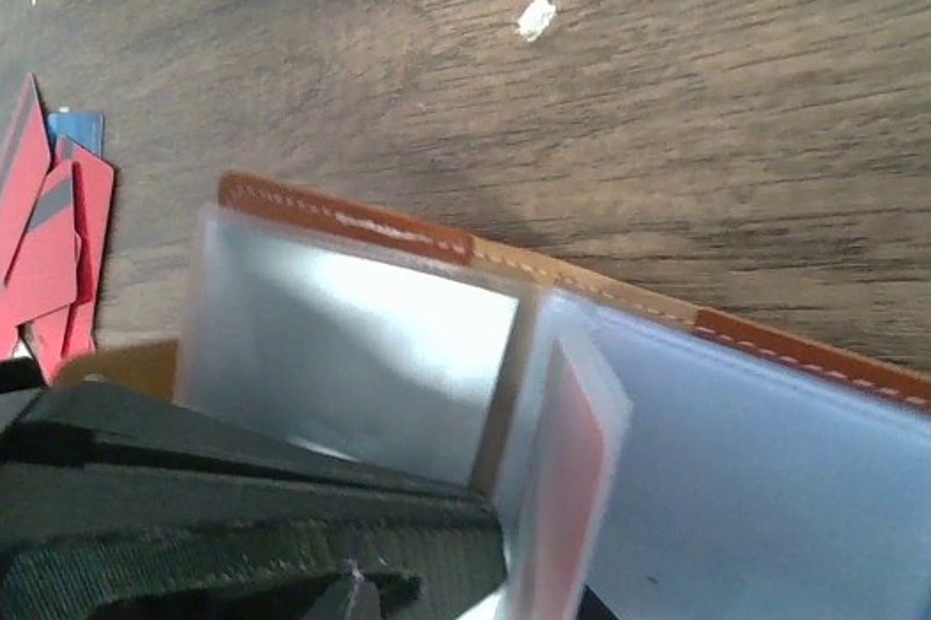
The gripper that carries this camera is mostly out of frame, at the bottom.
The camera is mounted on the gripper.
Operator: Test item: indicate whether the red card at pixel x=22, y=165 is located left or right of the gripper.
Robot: left
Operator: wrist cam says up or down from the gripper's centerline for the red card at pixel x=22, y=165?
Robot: up
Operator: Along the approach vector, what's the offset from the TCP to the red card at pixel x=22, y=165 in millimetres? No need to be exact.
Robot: 232
